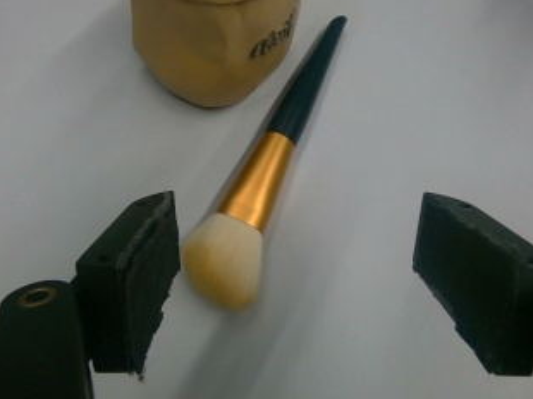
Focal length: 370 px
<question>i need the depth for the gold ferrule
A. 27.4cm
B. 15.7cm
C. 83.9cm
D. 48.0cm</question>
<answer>B</answer>
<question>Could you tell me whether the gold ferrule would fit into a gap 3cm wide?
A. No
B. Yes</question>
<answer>B</answer>
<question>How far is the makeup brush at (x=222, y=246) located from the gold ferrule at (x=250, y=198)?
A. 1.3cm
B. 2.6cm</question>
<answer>B</answer>
